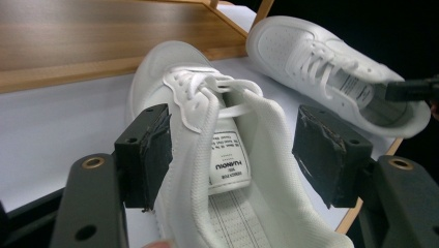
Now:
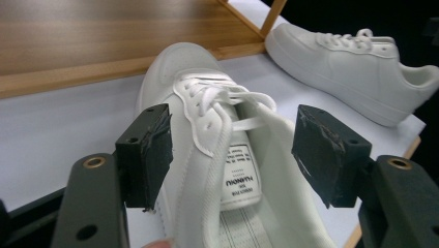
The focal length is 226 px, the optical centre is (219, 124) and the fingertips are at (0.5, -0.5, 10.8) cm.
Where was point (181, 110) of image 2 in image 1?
[171, 98]
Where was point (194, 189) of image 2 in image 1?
[183, 174]
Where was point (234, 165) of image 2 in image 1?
[223, 150]
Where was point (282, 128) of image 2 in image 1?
[268, 111]
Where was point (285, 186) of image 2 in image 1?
[273, 167]
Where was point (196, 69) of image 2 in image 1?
[185, 63]
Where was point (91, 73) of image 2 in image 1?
[82, 71]
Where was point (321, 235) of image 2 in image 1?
[308, 209]
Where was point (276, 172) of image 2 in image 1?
[264, 155]
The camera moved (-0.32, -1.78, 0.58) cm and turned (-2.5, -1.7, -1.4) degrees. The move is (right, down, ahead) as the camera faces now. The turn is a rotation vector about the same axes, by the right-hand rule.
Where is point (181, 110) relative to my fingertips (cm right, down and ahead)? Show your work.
In image 1: (171, 98)
Lens distortion: small
Corrected for the turn = (171, 98) rotated by (2.5, 1.7, 1.4) degrees = (178, 87)
Shift in y = 87 - 110 = -23 px
Pixels from centre = 87 - 124 = -37 px
Depth = (focal length * move down - pixels from centre * move ahead) / shift = (226 * (-1.78) - (-37) * 0.58) / (-23) = (-402.28 - (-21.46)) / (-23) = -380.82 / (-23) = 16.6 cm
Right of the camera = (x - centre x) * depth / focal length = (181 - 219) * 16.6 / 226 = -2.8 cm
Down from the camera = (y - centre y) * depth / focal length = (110 - 124) * 16.6 / 226 = -1.0 cm
Offset = (right, down, depth) - fingertips = (-2.8, -1.0, 16.6) - (0.5, -0.5, 10.8) = (-3.3, -0.5, 5.8) cm
Is that point where the fingertips would close? no
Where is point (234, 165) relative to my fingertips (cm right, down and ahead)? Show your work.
In image 1: (223, 150)
Lens distortion: small
Corrected for the turn = (223, 150) rotated by (2.5, 1.7, 1.4) degrees = (229, 140)
Shift in y = 140 - 165 = -25 px
Pixels from centre = 140 - 124 = 16 px
Depth = (focal length * move down - pixels from centre * move ahead) / shift = (226 * (-1.78) - 16 * 0.58) / (-25) = (-402.28 - 9.28) / (-25) = -411.56 / (-25) = 16.5 cm
Right of the camera = (x - centre x) * depth / focal length = (234 - 219) * 16.5 / 226 = 1.1 cm
Down from the camera = (y - centre y) * depth / focal length = (165 - 124) * 16.5 / 226 = 3.0 cm
Offset = (right, down, depth) - fingertips = (1.1, 3.0, 16.5) - (0.5, -0.5, 10.8) = (0.6, 3.5, 5.7) cm
Is that point where the fingertips would close? no
